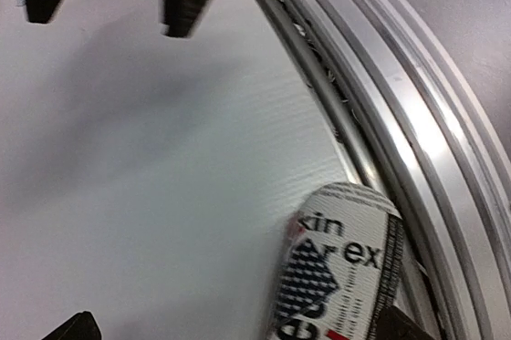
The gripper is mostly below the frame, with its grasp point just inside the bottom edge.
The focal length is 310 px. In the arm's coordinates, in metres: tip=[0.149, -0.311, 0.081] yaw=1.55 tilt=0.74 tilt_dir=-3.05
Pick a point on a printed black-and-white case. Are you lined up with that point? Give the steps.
Printed black-and-white case: at (338, 300)
Going straight down, the gripper lands at: (244, 307)
Error right in the picture ≈ 0.046 m
Error up in the picture ≈ 0.007 m
Picture right, in the arm's axes = (cos(yaw), sin(yaw)) = (cos(1.55), sin(1.55)) = (0.021, 1.000)
Picture up, in the arm's axes = (-sin(yaw), cos(yaw)) = (-1.000, 0.021)
Move = error right × picture right + error up × picture up = 0.046 × (0.021, 1.000) + 0.007 × (-1.000, 0.021) = (-0.006, 0.046) m
New position = tip + move = (0.149, -0.311) + (-0.006, 0.046) = (0.143, -0.265) m
Length of the move = √((-0.006)² + 0.046²) = 0.046 m
Lined up (within 0.02 m)? 0.046 ≥ 0.02, so no
